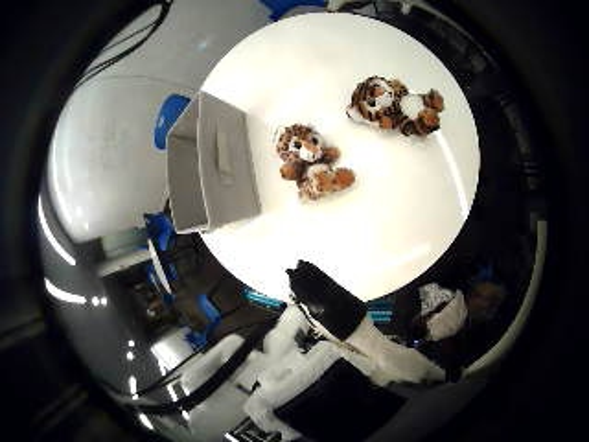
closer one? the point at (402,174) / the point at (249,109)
The point at (402,174)
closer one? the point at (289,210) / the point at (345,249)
The point at (345,249)
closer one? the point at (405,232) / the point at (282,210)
The point at (405,232)
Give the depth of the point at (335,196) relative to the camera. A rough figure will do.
~0.28 m
